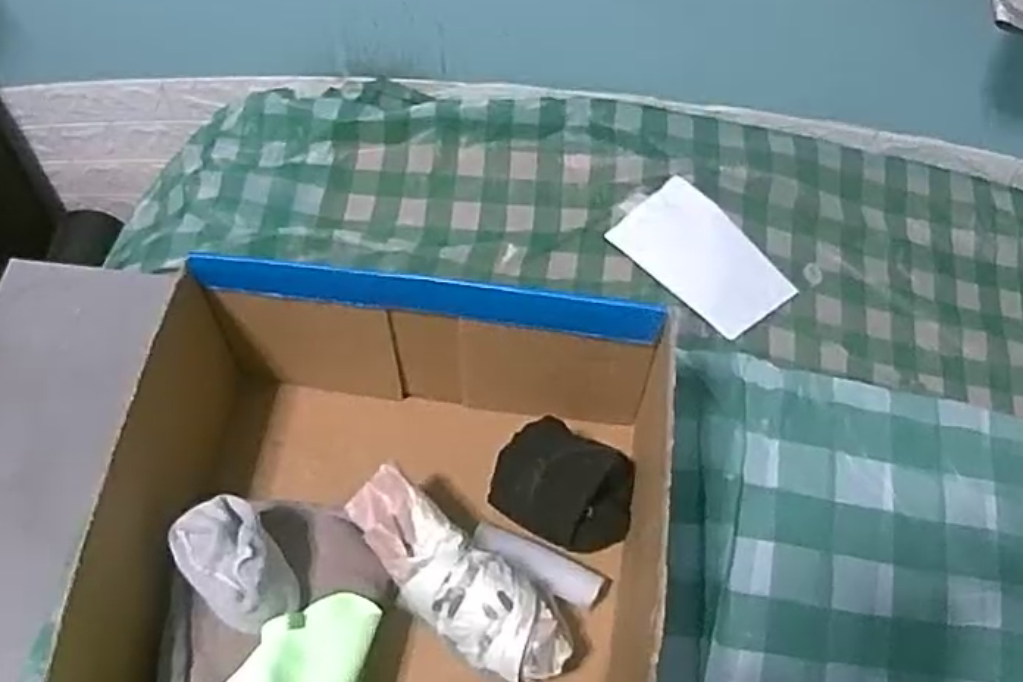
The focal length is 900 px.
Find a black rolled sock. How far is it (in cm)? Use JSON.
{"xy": [563, 485], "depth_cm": 40.9}
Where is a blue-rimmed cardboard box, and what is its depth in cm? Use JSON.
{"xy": [443, 309], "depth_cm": 40.5}
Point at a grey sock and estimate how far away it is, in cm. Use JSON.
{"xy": [231, 556], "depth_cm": 38.6}
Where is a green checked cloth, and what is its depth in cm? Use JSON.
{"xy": [989, 581], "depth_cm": 41.2}
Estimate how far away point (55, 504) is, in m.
0.485
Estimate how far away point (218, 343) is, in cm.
46.4
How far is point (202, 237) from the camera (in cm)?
96.3
